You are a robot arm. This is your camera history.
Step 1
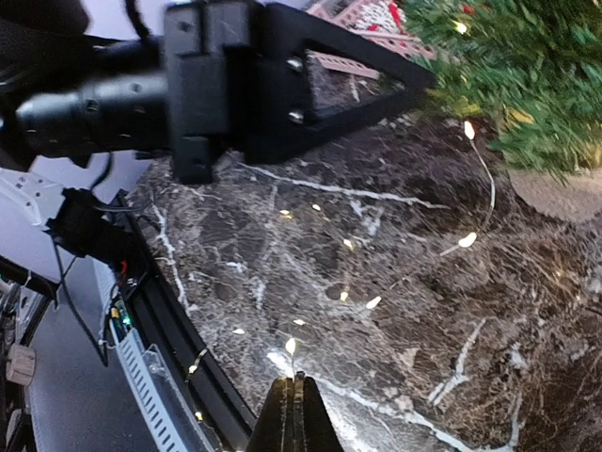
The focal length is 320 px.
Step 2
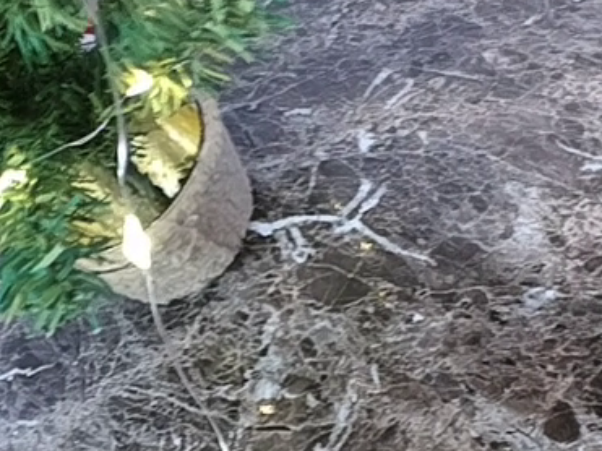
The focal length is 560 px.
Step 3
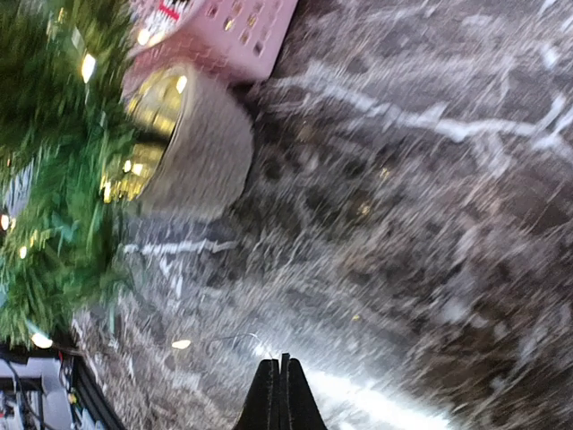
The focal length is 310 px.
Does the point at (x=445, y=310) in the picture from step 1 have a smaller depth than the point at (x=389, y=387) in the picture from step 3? Nope
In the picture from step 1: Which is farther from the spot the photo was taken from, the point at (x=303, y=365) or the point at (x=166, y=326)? point at (x=166, y=326)
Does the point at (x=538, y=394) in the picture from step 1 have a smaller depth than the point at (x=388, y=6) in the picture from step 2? Yep
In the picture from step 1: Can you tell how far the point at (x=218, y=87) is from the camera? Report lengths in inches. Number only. 3.6
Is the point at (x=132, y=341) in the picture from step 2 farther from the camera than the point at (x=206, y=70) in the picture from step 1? Yep
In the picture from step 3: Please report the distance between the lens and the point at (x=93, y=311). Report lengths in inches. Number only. 13.5
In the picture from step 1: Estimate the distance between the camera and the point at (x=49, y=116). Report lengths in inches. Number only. 4.7
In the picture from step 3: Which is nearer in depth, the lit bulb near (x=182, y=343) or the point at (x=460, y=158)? point at (x=460, y=158)
